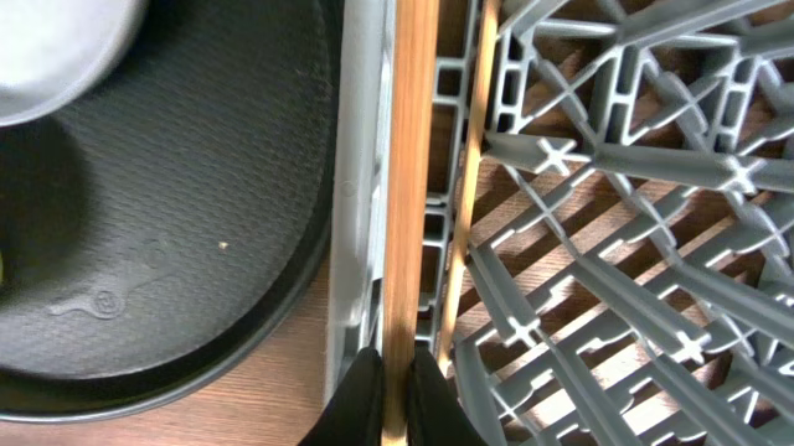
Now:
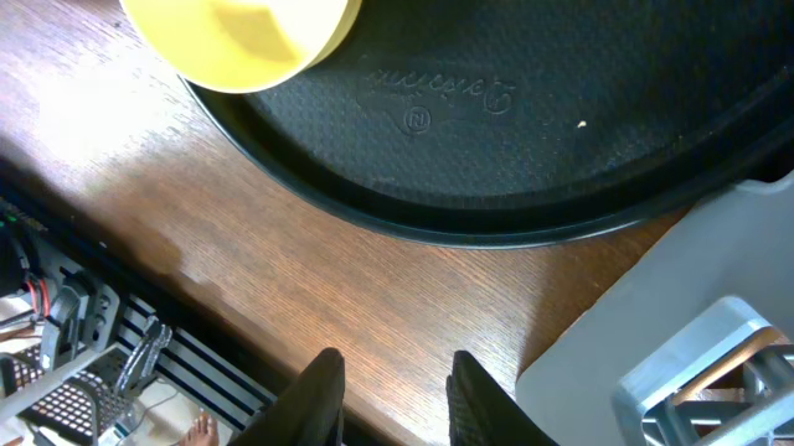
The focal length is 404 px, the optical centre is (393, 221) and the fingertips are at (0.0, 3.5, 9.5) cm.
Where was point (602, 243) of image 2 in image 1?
[295, 318]
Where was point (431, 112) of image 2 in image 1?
[112, 293]
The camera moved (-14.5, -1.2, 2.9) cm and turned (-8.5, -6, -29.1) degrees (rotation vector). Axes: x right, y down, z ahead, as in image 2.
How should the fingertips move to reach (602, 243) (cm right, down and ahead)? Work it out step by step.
Same point in image 1: (295, 318)
Lens distortion: small
Corrected for the turn = (295, 318) rotated by (8.5, 6, 29.1) degrees = (320, 210)
Disparity in x = 320 - 602 = -282 px
Pixels from centre = 320 - 393 = -73 px
Depth = (focal length · move right - pixels from centre · move ahead) / disparity = (404 · (-14.5) - (-73) · 2.9) / (-282) = (-5858 - (-211.7)) / (-282) = -5646.3 / (-282) = 20.0 cm
Right of the camera = (x - centre x) · depth / focal length = (602 - 393) · 20.0 / 404 = 10.3 cm
Down from the camera = (y - centre y) · depth / focal length = (243 - 221) · 20.0 / 404 = 1.1 cm
Offset = (right, down, depth) - fingertips = (10.3, 1.1, 20.0) - (0.0, 3.5, 9.5) = (10.3, -2.4, 10.5) cm
Between the fingers? no
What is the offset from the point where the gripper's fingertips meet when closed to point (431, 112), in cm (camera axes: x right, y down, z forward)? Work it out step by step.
Same point in image 1: (112, 293)
Lens distortion: small
Corrected for the turn = (112, 293) rotated by (8.5, 6, 29.1) degrees = (182, 105)
Disparity in x = 182 - 431 = -249 px
Pixels from centre = 182 - 393 = -211 px
Depth = (focal length · move right - pixels from centre · move ahead) / disparity = (404 · (-14.5) - (-211) · 2.9) / (-249) = (-5858 - (-611.9)) / (-249) = -5246.1 / (-249) = 21.1 cm
Right of the camera = (x - centre x) · depth / focal length = (431 - 393) · 21.1 / 404 = 2.0 cm
Down from the camera = (y - centre y) · depth / focal length = (112 - 221) · 21.1 / 404 = -5.7 cm
Offset = (right, down, depth) - fingertips = (2.0, -5.7, 21.1) - (0.0, 3.5, 9.5) = (2.0, -9.2, 11.6) cm
Between the fingers? no
